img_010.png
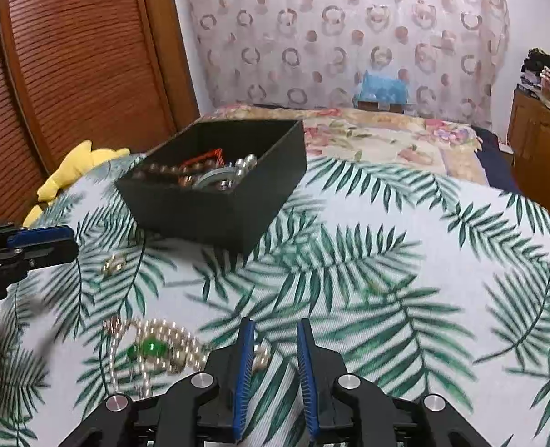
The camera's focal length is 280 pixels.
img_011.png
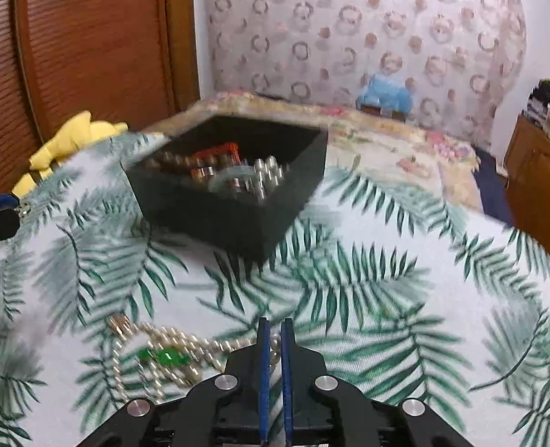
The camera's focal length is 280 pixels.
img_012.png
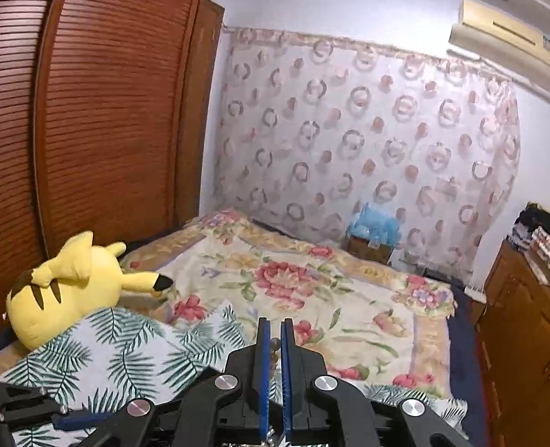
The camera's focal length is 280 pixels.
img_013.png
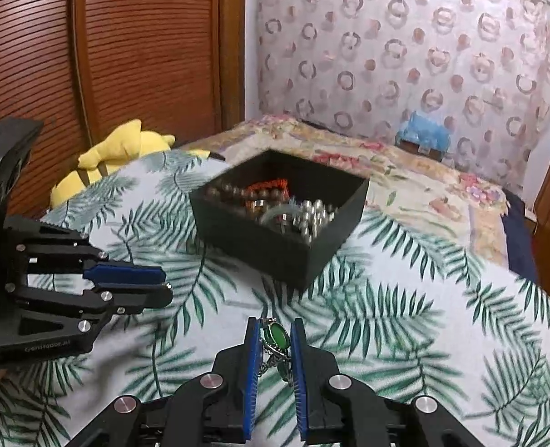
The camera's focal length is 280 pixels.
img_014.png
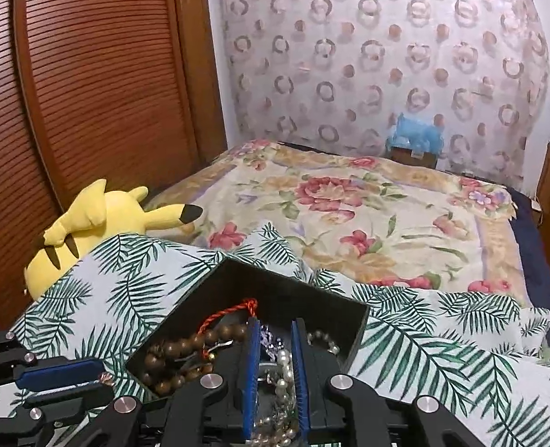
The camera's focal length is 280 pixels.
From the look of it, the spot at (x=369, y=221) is 860 millimeters from the camera.
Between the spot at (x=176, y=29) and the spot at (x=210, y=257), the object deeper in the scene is the spot at (x=176, y=29).
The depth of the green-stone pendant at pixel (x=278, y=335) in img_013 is 120 millimeters.
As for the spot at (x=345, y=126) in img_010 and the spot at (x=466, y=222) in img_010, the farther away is the spot at (x=345, y=126) in img_010.
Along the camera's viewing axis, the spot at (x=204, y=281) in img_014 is 217 millimeters out.
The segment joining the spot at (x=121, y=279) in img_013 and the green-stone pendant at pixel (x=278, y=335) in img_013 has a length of 118 millimeters.
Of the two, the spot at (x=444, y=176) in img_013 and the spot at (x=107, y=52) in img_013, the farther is the spot at (x=444, y=176) in img_013.
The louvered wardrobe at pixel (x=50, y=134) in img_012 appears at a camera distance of 670 millimeters.
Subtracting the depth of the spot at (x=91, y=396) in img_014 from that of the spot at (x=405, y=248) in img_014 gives 630 millimeters.
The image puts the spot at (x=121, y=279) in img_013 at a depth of 168 millimeters.
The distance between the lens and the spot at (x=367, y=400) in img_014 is 64 millimeters.
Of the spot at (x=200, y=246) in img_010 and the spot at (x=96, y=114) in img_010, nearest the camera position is the spot at (x=200, y=246) in img_010.
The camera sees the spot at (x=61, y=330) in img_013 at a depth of 99 millimeters.
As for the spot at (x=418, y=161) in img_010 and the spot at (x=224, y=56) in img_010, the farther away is the spot at (x=224, y=56) in img_010.
